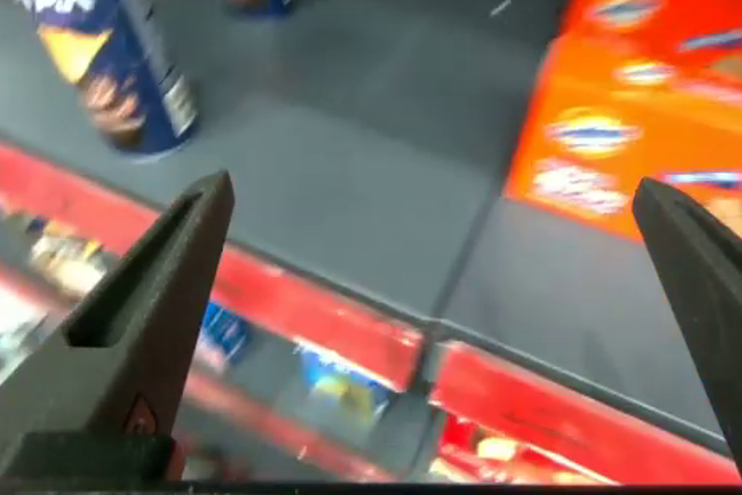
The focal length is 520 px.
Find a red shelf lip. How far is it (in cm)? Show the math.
Location: (489, 391)
Edges: (573, 460), (598, 402)
Size in pixels = √((598 - 573)² + (460 - 402)²) = 63 px
Physical size ≈ 2.8 cm
Distance = focal length · physical size / size in pixels = 520 · 2.8 / 63 = 23.1 cm
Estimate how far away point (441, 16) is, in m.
0.424
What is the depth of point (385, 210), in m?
0.307
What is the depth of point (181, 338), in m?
0.091
